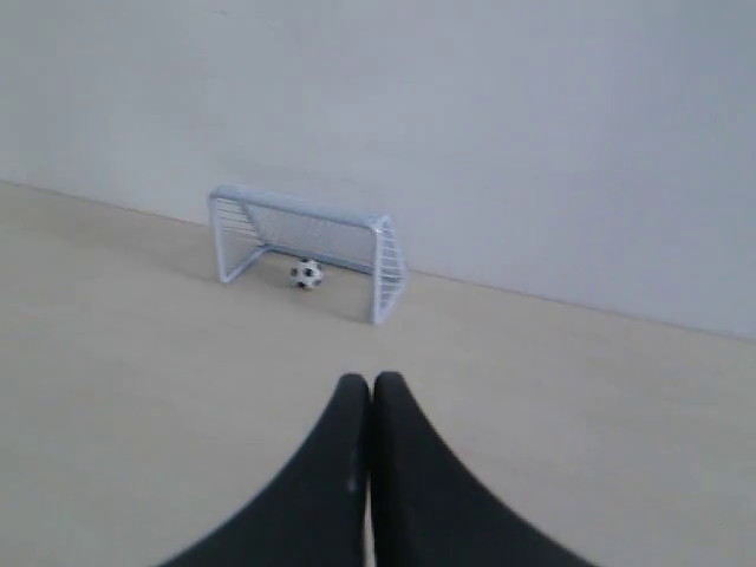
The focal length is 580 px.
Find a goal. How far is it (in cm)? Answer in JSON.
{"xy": [300, 210], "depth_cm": 59.3}
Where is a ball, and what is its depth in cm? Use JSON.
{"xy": [306, 273], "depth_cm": 68.4}
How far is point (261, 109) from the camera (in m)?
0.66
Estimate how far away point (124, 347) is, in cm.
59.4
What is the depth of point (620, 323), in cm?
62.1
